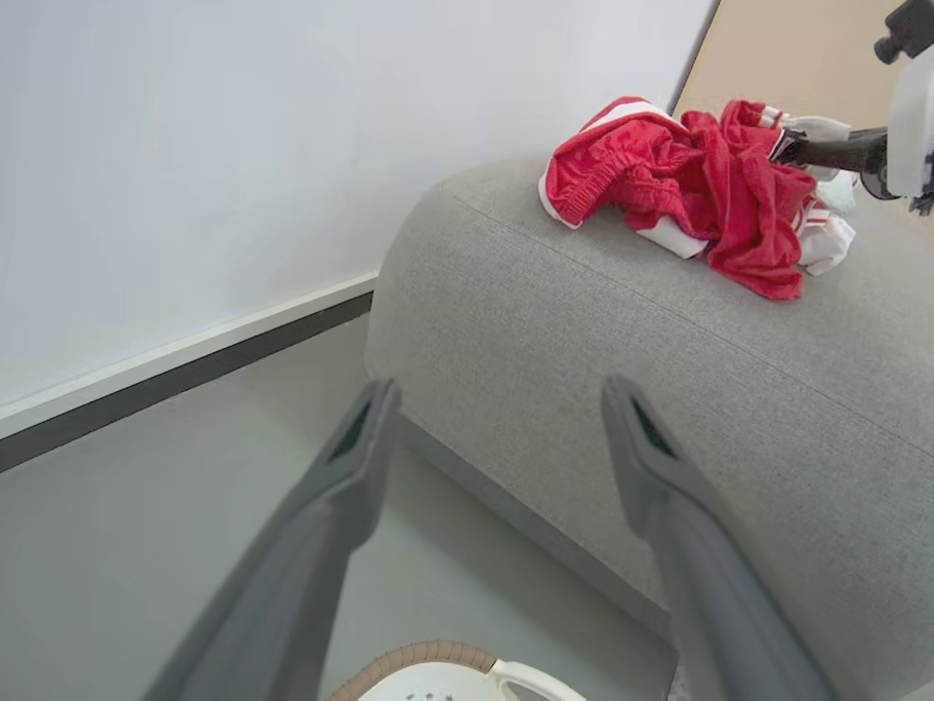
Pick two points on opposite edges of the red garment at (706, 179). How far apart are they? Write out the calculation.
True span ≈ 17.7 cm
Edges: (579, 132), (798, 213)
Span in the image = √((798 − 579)² + (213 − 132)²) = 233 px
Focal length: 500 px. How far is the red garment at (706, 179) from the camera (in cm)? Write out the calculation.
Distance from the camera = focal length × true span / span in the image = 500 × 17.7 / 233 = 38.0 cm
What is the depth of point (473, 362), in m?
0.43
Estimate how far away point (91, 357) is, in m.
0.48
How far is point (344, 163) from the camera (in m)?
0.62
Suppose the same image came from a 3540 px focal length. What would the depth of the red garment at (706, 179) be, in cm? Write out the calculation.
Distance from the camera = focal length × true span / span in the image = 3540 × 17.7 / 233 = 268.9 cm
